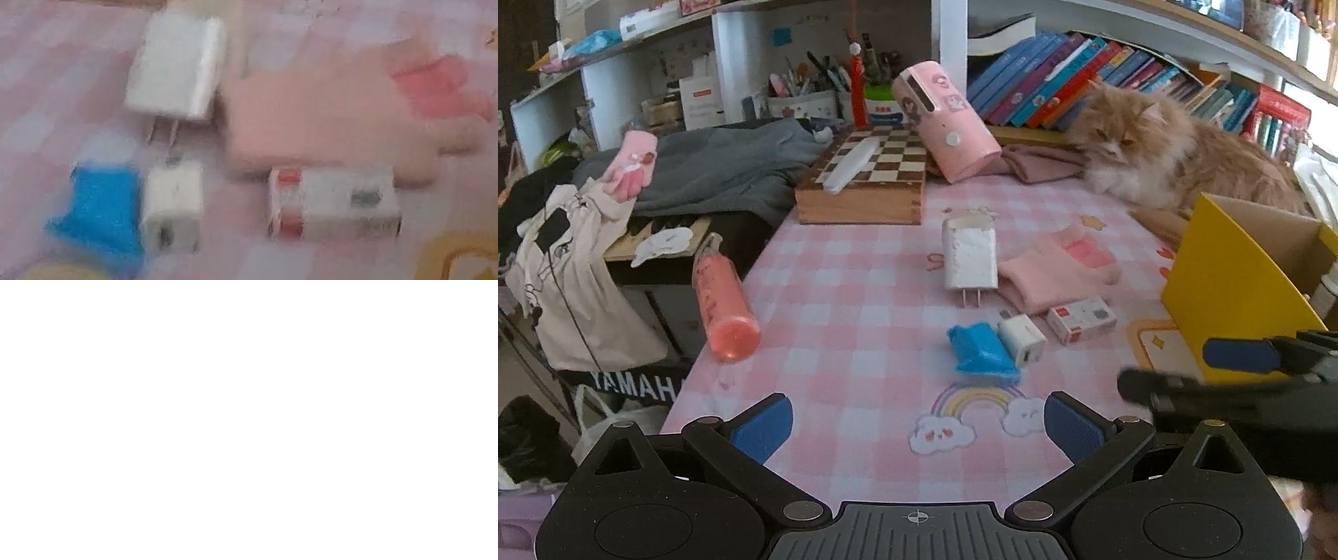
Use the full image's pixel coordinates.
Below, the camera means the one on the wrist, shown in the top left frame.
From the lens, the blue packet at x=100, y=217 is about 263 mm away.
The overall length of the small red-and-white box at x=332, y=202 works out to 55 mm.
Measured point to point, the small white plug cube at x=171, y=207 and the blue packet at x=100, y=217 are 31 mm apart.
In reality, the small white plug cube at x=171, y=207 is 26 mm wide.
